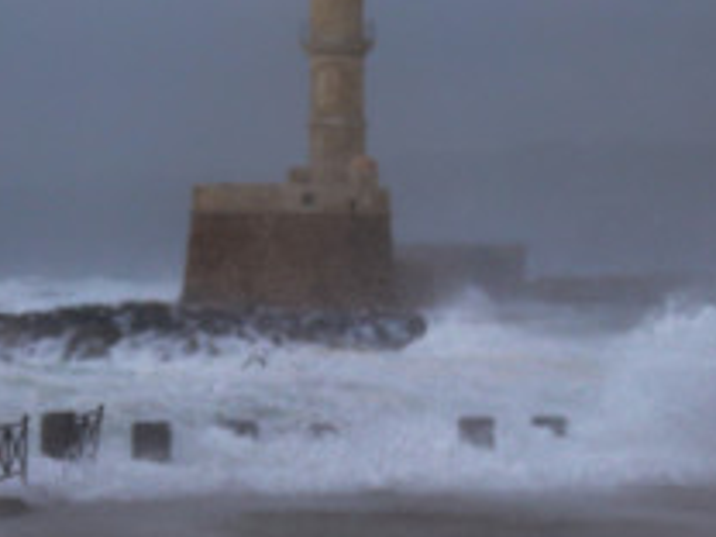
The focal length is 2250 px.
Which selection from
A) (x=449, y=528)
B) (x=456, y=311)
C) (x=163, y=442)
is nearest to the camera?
(x=449, y=528)

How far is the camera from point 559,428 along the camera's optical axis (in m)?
19.2

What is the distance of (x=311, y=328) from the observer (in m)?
51.1

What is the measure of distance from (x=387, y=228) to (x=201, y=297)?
4970 millimetres

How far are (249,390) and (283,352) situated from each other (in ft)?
68.2

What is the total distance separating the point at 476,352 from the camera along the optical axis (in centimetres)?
4249

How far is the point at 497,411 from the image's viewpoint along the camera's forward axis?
24.7 m

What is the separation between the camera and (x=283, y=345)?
4856 cm

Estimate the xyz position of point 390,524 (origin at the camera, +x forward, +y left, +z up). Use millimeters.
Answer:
(12593, -182, -1420)

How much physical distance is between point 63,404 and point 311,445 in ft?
27.8

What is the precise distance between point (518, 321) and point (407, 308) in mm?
15963

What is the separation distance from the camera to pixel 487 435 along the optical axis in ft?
58.5

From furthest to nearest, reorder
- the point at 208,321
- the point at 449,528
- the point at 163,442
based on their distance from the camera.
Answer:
the point at 208,321, the point at 163,442, the point at 449,528

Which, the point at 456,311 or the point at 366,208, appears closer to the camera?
the point at 366,208

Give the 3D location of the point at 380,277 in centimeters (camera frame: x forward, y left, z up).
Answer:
(5449, -54, -20)

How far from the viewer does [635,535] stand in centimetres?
1199

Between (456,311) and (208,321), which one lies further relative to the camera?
(456,311)

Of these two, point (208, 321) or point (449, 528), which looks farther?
point (208, 321)

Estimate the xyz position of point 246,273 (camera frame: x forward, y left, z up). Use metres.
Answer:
(54.95, 2.72, -0.12)

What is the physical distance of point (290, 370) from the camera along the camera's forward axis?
3635 centimetres

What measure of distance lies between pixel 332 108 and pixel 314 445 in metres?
37.1

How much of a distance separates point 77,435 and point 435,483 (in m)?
2.86

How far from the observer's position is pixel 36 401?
86.4 ft
